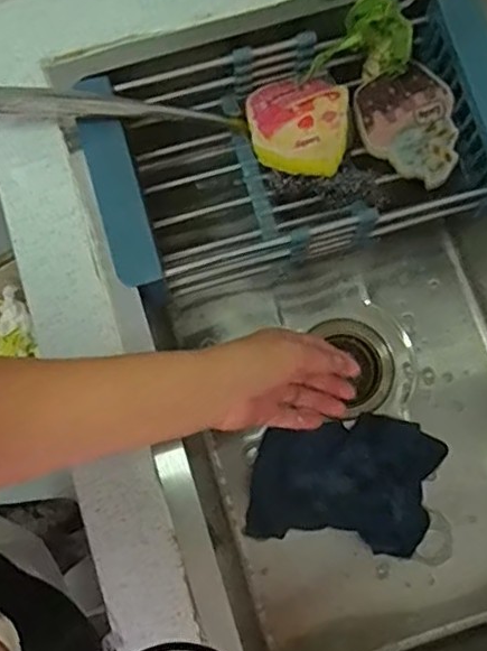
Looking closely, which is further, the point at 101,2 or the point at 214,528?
the point at 214,528

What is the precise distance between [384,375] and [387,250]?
8.10 inches

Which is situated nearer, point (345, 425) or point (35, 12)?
point (35, 12)

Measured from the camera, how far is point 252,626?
66.4cm

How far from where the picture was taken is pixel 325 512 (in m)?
0.674

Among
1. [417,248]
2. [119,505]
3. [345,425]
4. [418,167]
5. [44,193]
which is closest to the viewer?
[119,505]

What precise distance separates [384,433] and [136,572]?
31.5 cm

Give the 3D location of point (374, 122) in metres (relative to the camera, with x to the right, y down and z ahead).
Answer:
(0.128, -0.197, 0.633)

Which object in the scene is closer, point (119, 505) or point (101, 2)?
point (119, 505)

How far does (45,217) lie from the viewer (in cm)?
55.5

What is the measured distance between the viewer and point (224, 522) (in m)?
0.680

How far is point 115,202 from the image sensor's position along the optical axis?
0.573 metres

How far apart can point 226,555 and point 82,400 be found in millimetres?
360

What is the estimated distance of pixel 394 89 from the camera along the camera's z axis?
63.3 cm

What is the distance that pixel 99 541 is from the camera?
50.2cm

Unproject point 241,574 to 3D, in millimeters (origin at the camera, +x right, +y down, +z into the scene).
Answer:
(-2, 260, 676)

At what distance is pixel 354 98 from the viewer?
64.1cm

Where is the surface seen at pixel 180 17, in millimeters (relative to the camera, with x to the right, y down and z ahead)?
(-57, -279, 593)

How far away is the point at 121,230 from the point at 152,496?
0.227m

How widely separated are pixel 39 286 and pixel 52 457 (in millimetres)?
203

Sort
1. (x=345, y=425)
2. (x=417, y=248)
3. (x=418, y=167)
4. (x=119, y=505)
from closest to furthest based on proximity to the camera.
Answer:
(x=119, y=505) < (x=418, y=167) < (x=345, y=425) < (x=417, y=248)

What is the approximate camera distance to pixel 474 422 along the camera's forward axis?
1.038 m

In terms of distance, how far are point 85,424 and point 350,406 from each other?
0.394m
